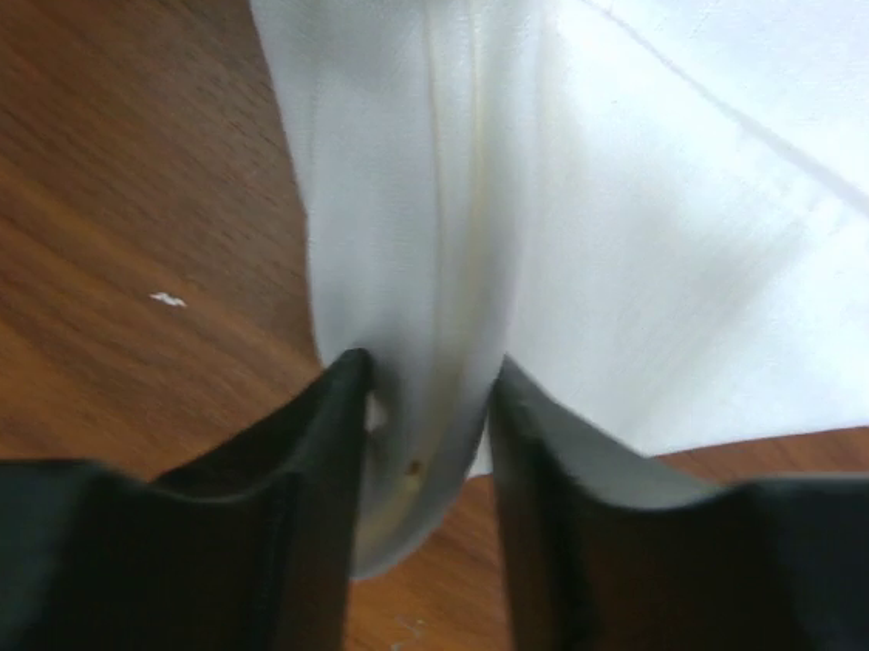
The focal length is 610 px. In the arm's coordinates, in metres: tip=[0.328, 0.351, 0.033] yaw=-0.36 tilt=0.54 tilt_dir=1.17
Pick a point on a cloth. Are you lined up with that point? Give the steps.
Cloth: pixel (602, 152)
Where the gripper would land: (425, 362)
Gap right in the picture ≈ 0.042 m
Gap up in the picture ≈ 0.049 m
Picture right, in the arm's axes = (cos(yaw), sin(yaw)) = (cos(-0.36), sin(-0.36)) = (0.936, -0.352)
Picture up, in the arm's axes = (-sin(yaw), cos(yaw)) = (0.352, 0.936)
Move = gap right × picture right + gap up × picture up = 0.042 × (0.936, -0.352) + 0.049 × (0.352, 0.936) = (0.057, 0.031) m
Goal = tip + move = (0.328, 0.351) + (0.057, 0.031) = (0.385, 0.382) m
Length of the move = √(0.057² + 0.031²) = 0.065 m
Lined up (within 0.02 m)? 0.065 ≥ 0.02, so no
